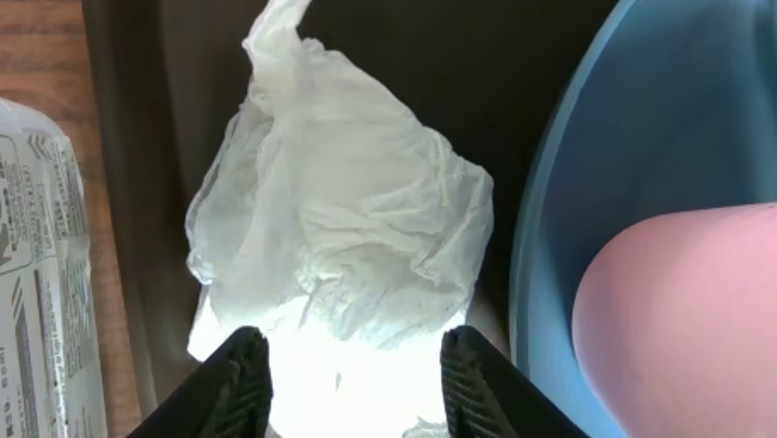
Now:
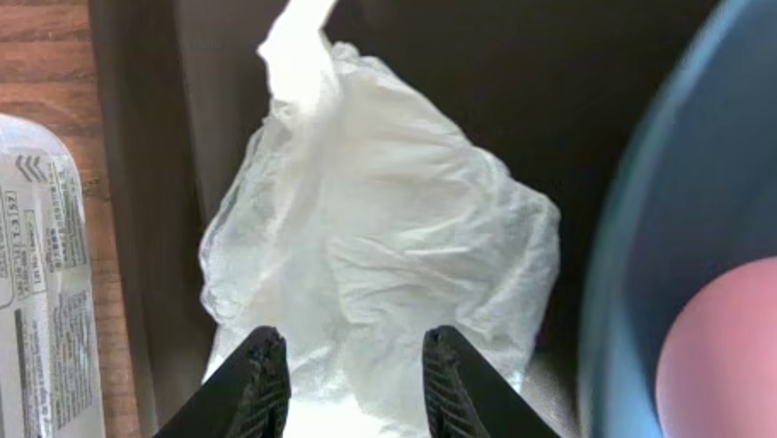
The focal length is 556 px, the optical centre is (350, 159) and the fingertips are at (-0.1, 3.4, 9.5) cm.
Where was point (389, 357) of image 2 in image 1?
[354, 304]
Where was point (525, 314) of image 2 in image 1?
[466, 263]
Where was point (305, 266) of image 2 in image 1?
[281, 231]
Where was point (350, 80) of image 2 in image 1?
[318, 71]
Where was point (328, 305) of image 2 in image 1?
[302, 263]
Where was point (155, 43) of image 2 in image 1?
[141, 37]
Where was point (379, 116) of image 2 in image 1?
[343, 101]
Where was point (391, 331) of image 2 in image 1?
[356, 282]
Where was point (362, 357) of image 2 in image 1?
[331, 304]
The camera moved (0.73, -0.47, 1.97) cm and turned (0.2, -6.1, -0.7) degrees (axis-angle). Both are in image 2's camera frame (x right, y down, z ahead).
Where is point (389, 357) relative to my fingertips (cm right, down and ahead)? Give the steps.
In image 1: (354, 304)
Lens distortion: small
With the camera's turn undone = (354, 304) rotated by (-0.2, 6.1, 0.7) degrees = (412, 307)
Parallax in y = 307 − 357 = -50 px
Pixels from centre = 307 − 159 = 148 px
Depth = (focal length × move down − pixels from centre × move ahead) ÷ parallax = (556 × (-0.47) − 148 × 1.97) ÷ (-50) = (-261.32 − 291.56) ÷ (-50) = -552.88 ÷ (-50) = 11.1 cm
Right of the camera = (x − centre x) × depth ÷ focal length = (389 − 350) × 11.1 ÷ 556 = 0.8 cm
Down from the camera = (y − centre y) × depth ÷ focal length = (357 − 159) × 11.1 ÷ 556 = 4.0 cm
From the fingertips = (right, down, depth) − fingertips = (0.8, 4.0, 11.1) − (-0.1, 3.4, 9.5) = (0.9, 0.6, 1.6) cm
Between the fingers? maybe
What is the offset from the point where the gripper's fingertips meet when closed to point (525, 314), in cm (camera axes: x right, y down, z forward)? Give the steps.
In image 1: (466, 263)
Lens distortion: small
With the camera's turn undone = (466, 263) rotated by (-0.2, 6.1, 0.7) degrees = (528, 270)
Parallax in y = 270 − 314 = -44 px
Pixels from centre = 270 − 159 = 111 px
Depth = (focal length × move down − pixels from centre × move ahead) ÷ parallax = (556 × (-0.47) − 111 × 1.97) ÷ (-44) = (-261.32 − 218.67) ÷ (-44) = -479.99 ÷ (-44) = 10.9 cm
Right of the camera = (x − centre x) × depth ÷ focal length = (525 − 350) × 10.9 ÷ 556 = 3.4 cm
Down from the camera = (y − centre y) × depth ÷ focal length = (314 − 159) × 10.9 ÷ 556 = 3.0 cm
From the fingertips = (right, down, depth) − fingertips = (3.4, 3.0, 10.9) − (-0.1, 3.4, 9.5) = (3.5, -0.4, 1.4) cm
Between the fingers? maybe
